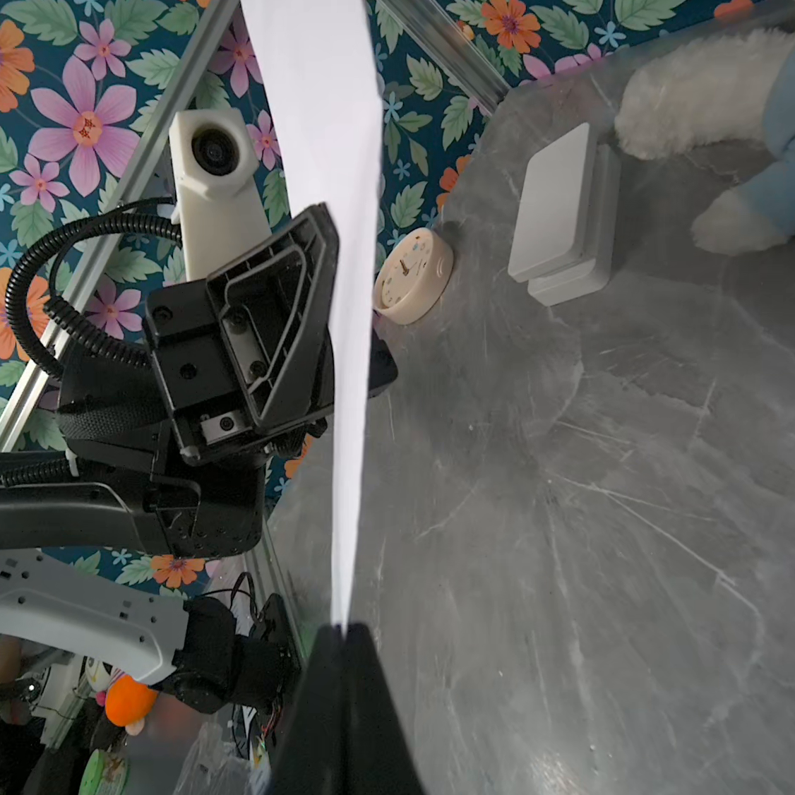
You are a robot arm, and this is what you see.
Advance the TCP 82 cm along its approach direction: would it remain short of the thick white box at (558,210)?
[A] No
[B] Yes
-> A
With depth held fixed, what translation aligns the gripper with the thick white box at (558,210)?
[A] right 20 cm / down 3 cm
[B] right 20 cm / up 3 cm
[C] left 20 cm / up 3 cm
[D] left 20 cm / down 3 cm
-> B
